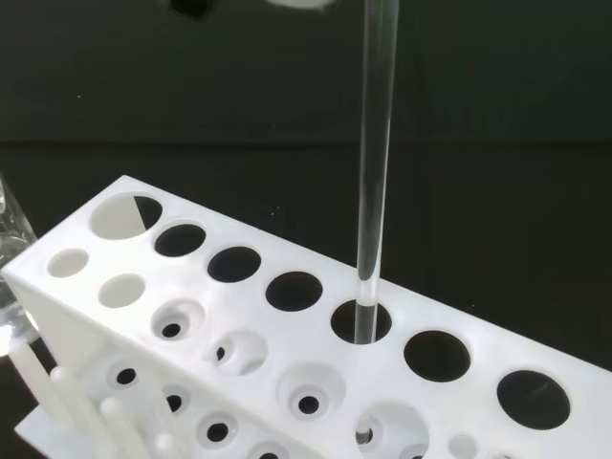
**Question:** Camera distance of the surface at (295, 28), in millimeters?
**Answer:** 580

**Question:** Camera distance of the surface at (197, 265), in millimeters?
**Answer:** 230

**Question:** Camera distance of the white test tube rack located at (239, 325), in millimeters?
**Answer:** 208

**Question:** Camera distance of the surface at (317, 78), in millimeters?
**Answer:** 507

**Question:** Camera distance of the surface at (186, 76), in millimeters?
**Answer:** 525

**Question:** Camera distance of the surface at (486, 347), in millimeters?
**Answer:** 193

